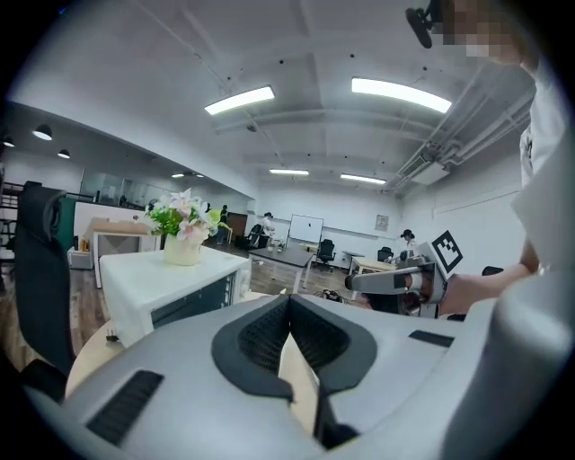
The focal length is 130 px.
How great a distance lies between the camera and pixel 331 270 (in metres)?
4.248

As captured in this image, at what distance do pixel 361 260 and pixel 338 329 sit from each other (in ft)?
10.824

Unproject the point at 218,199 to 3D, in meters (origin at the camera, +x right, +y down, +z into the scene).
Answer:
(-2.787, -1.260, 5.035)

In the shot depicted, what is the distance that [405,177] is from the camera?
2819 millimetres

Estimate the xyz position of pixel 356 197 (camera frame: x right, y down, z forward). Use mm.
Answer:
(2447, -1185, 4480)

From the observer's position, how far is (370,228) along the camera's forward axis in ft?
14.136

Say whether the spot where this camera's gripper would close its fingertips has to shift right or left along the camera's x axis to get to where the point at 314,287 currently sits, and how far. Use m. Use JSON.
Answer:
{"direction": "right", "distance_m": 0.567}

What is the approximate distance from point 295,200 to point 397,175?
11.439 feet

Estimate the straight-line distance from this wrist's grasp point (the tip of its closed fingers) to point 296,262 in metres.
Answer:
1.683

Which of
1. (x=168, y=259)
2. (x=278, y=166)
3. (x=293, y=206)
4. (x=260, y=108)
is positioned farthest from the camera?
(x=293, y=206)

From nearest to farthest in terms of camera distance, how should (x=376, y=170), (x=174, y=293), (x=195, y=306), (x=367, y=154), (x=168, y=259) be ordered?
1. (x=174, y=293)
2. (x=168, y=259)
3. (x=195, y=306)
4. (x=367, y=154)
5. (x=376, y=170)

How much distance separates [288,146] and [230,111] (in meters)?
1.760

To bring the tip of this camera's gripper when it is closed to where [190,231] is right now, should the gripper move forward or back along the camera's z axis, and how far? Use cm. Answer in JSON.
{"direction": "forward", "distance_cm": 18.2}

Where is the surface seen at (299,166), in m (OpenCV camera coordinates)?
(0.389, -2.126, 4.259)

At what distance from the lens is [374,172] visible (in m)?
3.484

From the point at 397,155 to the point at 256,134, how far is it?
365.3 cm

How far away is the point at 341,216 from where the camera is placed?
4595mm

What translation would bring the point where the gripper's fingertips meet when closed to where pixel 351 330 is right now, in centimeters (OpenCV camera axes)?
(2.4, -0.3, -5.5)

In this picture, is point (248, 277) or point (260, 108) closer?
point (248, 277)

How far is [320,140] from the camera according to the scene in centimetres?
295.7

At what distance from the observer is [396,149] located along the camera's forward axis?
7.831ft

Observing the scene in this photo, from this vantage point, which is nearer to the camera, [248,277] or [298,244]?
[248,277]

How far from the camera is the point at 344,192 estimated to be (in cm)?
459.7

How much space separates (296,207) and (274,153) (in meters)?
2.108

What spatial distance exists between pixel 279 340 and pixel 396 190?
221.36 inches

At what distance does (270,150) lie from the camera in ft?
12.160

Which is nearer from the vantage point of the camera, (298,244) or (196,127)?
(196,127)
